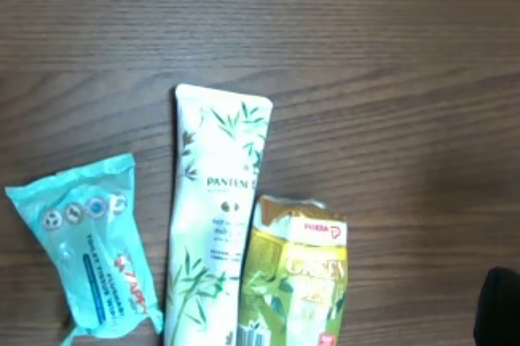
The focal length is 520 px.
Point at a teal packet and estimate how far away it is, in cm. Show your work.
Pixel: (75, 206)
Edges: (68, 171), (115, 337)
Apparent size = sqrt((115 - 68)^2 + (337 - 171)^2) = 173 px
Real size ≈ 11.5 cm
Distance = focal length * real size / apparent size = 520 * 11.5 / 173 = 34.6 cm
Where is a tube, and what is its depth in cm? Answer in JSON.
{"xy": [220, 117], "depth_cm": 37.4}
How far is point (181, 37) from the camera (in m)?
0.39
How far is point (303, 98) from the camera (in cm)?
40.9
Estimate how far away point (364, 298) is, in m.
0.41
